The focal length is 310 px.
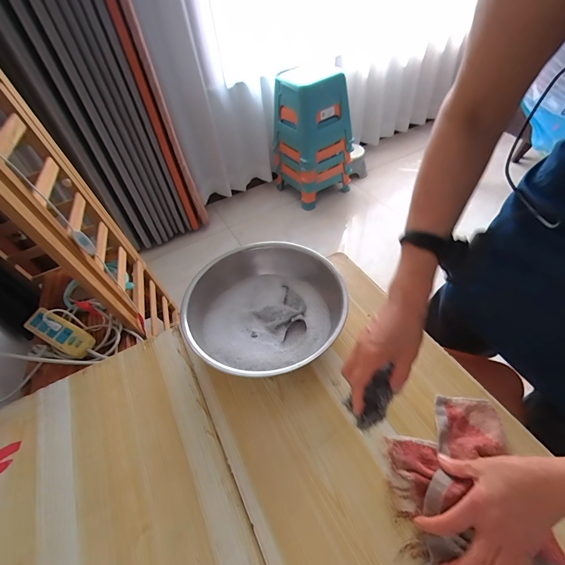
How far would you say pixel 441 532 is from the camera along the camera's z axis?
13.85 inches

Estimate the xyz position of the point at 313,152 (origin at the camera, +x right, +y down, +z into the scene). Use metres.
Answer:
(0.146, -0.619, 1.455)

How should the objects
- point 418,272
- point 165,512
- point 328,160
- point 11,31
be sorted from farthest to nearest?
point 328,160 → point 11,31 → point 165,512 → point 418,272

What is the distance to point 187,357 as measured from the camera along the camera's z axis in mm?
565

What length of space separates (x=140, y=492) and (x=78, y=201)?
697 mm

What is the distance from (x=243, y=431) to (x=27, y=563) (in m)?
0.31

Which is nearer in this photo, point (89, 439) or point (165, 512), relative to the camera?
point (165, 512)

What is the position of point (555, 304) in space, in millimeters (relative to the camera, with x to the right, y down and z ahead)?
(461, 37, 518)

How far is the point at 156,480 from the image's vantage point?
17.32 inches

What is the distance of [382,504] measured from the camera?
0.40m

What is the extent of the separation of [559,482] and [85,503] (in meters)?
0.58

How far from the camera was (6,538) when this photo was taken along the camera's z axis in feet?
1.34

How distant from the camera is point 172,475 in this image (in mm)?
443

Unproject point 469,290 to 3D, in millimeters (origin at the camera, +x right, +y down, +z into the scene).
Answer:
(368, 15, 604)

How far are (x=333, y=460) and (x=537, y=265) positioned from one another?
18.53 inches

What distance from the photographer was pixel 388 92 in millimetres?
1748

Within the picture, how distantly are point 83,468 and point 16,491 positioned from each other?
0.303 feet

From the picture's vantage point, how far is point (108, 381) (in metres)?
0.55

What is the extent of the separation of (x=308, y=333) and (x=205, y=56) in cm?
136.0

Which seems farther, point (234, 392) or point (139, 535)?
point (234, 392)

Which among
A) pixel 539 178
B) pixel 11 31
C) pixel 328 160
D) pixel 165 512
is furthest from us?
pixel 328 160

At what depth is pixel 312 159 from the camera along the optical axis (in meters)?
1.48

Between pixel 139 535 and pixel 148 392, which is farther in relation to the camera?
pixel 148 392
